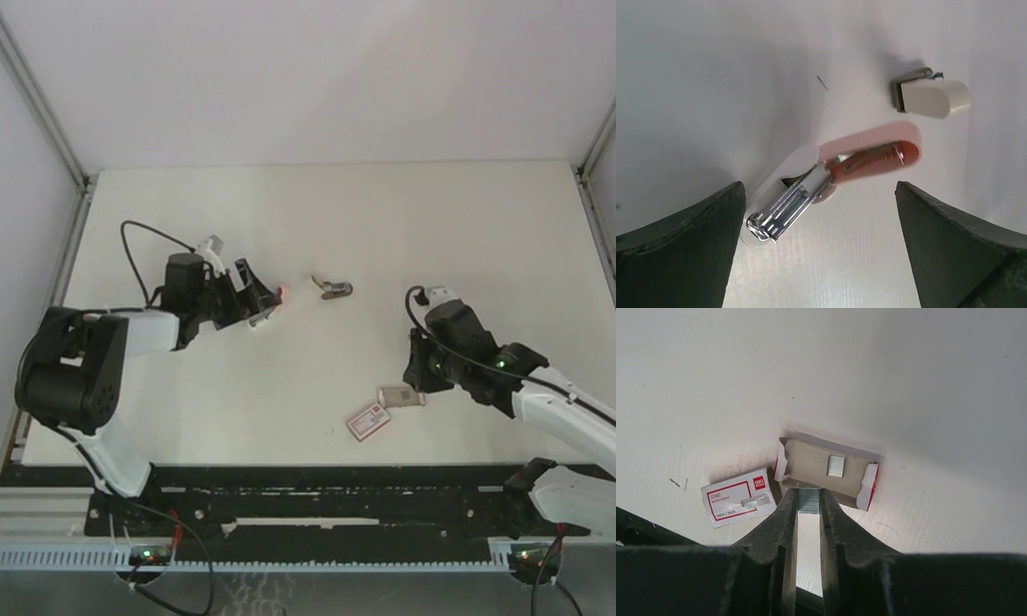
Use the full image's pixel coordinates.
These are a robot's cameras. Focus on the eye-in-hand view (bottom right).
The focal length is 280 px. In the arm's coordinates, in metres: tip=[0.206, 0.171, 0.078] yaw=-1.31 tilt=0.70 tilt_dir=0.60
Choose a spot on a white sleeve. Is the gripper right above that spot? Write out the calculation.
White sleeve: at (737, 499)
Spot straight below the gripper: (834, 463)
Offset right in the picture ~ -0.079 m
Offset up in the picture ~ -0.032 m
Picture right, in the arm's axes = (cos(yaw), sin(yaw)) = (cos(-1.31), sin(-1.31)) = (0.258, -0.966)
Picture up, in the arm's axes = (-sin(yaw), cos(yaw)) = (0.966, 0.258)
Move = offset right * picture right + offset up * picture up = -0.079 * (0.258, -0.966) + (-0.032) * (0.966, 0.258) = (-0.051, 0.068) m
New position = tip + move = (0.206, 0.171) + (-0.051, 0.068) = (0.155, 0.239) m
Distance to move = sqrt((-0.051)**2 + 0.068**2) = 0.085 m
Lined up (within 0.02 m)? 0.085 >= 0.02, so no
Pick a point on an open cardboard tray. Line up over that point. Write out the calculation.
Open cardboard tray: at (808, 462)
Spot straight below the gripper: (834, 463)
Offset right in the picture ~ -0.022 m
Offset up in the picture ~ 0.000 m
Picture right, in the arm's axes = (cos(yaw), sin(yaw)) = (cos(-1.31), sin(-1.31)) = (0.258, -0.966)
Picture up, in the arm's axes = (-sin(yaw), cos(yaw)) = (0.966, 0.258)
Move = offset right * picture right + offset up * picture up = -0.022 * (0.258, -0.966) + 0.000 * (0.966, 0.258) = (-0.006, 0.021) m
New position = tip + move = (0.206, 0.171) + (-0.006, 0.021) = (0.200, 0.192) m
Distance to move = sqrt((-0.006)**2 + 0.021**2) = 0.022 m
Lined up before moving (within 0.02 m)? 0.022 >= 0.02, so no
